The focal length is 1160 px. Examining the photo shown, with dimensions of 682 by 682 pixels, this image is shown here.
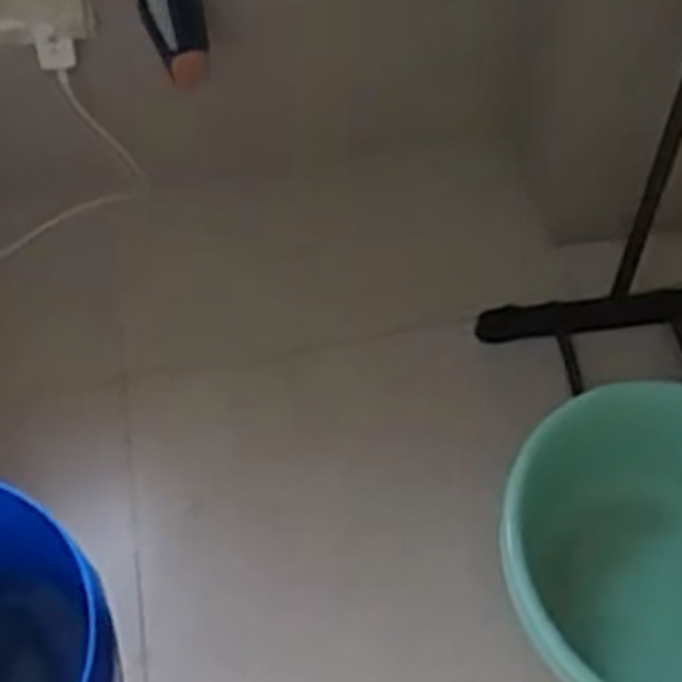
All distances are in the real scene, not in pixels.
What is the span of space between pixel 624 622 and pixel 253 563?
46.3cm

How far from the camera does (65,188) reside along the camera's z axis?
1.547m

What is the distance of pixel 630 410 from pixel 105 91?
733 mm

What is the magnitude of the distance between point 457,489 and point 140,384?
44.5 cm

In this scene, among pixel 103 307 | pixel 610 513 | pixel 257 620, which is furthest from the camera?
pixel 103 307

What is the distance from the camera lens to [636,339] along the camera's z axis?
157.3 cm

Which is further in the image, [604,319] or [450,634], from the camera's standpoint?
[604,319]

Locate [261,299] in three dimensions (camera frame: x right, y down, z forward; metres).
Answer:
(-0.111, -0.061, 1.651)

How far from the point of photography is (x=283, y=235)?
1.632 m

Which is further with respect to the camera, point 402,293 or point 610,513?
point 402,293

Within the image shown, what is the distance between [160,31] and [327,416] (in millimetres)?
568

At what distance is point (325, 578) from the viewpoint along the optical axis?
1.486 metres

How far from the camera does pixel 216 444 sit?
5.180 feet

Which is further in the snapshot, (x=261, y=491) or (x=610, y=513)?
(x=261, y=491)

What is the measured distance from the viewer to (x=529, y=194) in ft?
5.273

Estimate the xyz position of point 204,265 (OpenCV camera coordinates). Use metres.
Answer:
(-0.186, -0.107, 1.614)

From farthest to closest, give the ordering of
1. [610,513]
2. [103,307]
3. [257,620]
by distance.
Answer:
[103,307] → [257,620] → [610,513]

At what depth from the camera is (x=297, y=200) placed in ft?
5.487

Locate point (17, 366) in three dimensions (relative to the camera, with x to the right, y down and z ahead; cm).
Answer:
(-42.0, 2.8, 156.2)

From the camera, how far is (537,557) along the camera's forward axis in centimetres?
132.0

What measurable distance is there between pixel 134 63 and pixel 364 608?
2.323 feet

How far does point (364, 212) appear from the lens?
1665mm

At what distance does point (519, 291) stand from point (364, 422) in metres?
0.281
